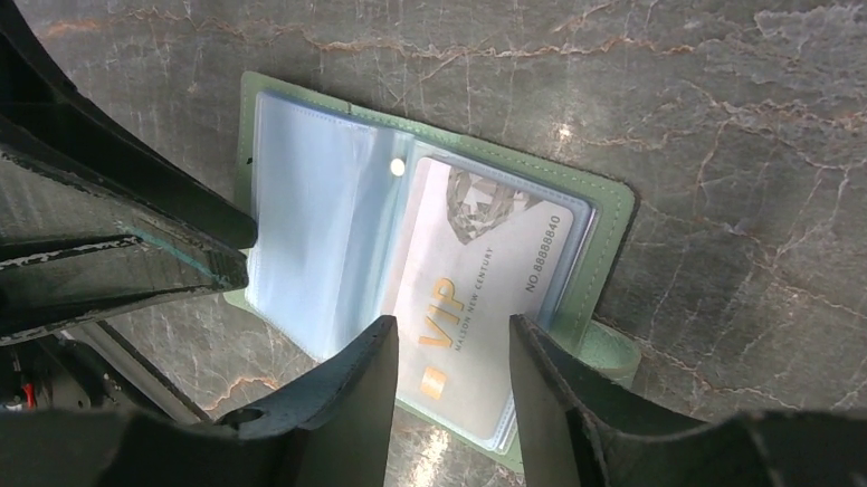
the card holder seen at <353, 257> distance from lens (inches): 7.0
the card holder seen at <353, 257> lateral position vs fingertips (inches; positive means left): 1.5
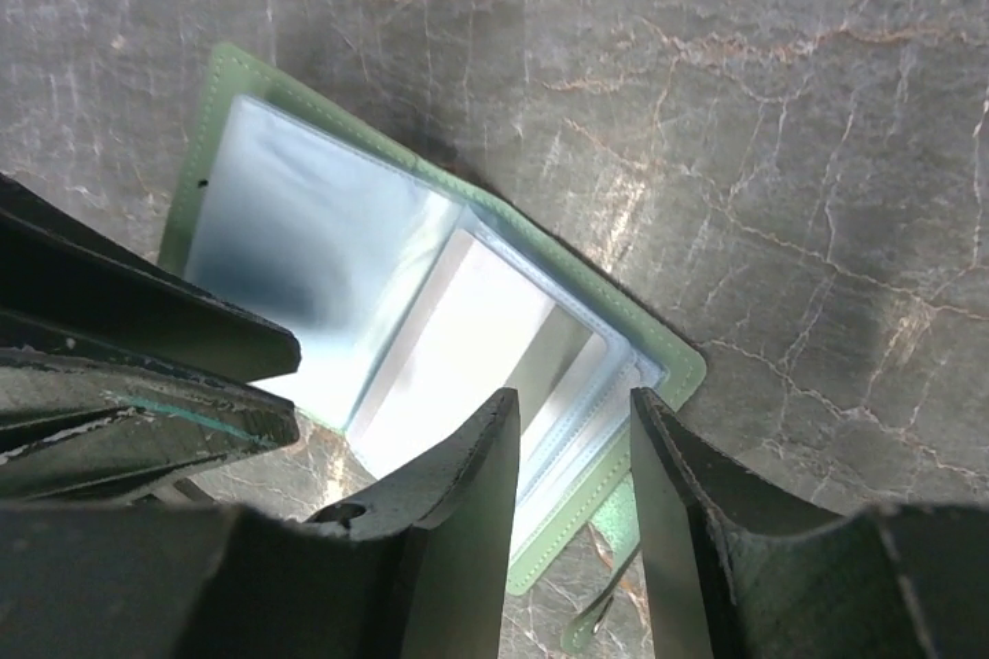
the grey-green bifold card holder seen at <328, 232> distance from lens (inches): 6.7
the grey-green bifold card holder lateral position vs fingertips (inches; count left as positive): 2.8
